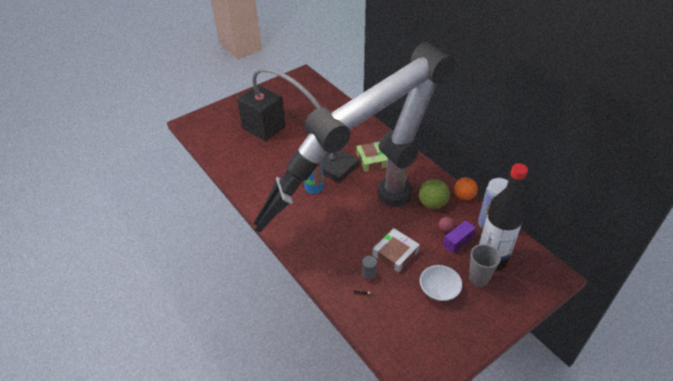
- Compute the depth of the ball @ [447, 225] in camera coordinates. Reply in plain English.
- Approximately 4 feet.
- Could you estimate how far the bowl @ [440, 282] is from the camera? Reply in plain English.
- Its depth is about 4 feet.
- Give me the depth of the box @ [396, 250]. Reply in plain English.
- Estimated at 4 feet.
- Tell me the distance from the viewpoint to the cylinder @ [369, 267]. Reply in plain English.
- It's roughly 4 feet from the lens.
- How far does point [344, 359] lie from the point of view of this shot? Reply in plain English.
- The depth is 6 feet.
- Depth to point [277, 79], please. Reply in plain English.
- Roughly 6 feet from the viewpoint.
